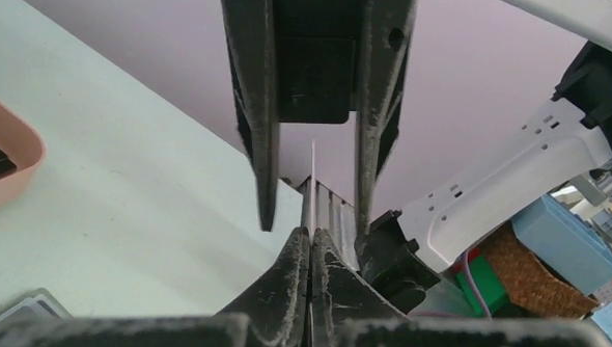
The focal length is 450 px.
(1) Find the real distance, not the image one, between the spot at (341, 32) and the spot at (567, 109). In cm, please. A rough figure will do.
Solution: They're about 29 centimeters apart.
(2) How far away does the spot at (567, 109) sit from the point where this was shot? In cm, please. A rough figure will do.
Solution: Roughly 39 centimeters.
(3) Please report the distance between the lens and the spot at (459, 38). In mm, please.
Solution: Looks like 656 millimeters.
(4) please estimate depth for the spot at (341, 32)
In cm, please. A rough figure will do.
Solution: I'd estimate 20 centimeters.
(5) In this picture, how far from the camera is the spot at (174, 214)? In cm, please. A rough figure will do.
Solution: 48 centimeters, roughly.
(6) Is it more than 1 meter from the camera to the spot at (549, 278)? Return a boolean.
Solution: False
